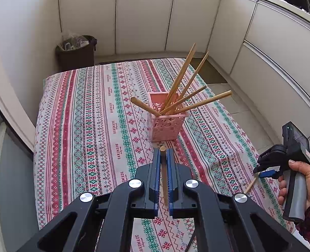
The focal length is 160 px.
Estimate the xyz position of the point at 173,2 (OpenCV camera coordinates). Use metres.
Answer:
(0.116, -0.868, 0.845)

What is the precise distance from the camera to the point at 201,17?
0.977 meters

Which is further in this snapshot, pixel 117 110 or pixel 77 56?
pixel 77 56

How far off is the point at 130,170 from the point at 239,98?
100.9 centimetres

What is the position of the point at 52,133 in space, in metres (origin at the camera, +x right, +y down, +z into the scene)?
(-0.277, 0.024, 0.358)

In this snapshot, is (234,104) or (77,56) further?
(234,104)

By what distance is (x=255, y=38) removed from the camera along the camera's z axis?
0.710 meters

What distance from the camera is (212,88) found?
106.9 centimetres

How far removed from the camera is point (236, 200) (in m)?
0.061

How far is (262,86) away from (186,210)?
99.2 centimetres

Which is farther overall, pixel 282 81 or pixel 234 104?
pixel 234 104

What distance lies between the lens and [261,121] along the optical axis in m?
0.851

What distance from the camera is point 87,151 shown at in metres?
0.347

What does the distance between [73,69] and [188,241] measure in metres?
0.988

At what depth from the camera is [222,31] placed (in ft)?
3.202

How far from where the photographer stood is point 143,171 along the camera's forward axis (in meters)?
0.095

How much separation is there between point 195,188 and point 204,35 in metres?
1.381
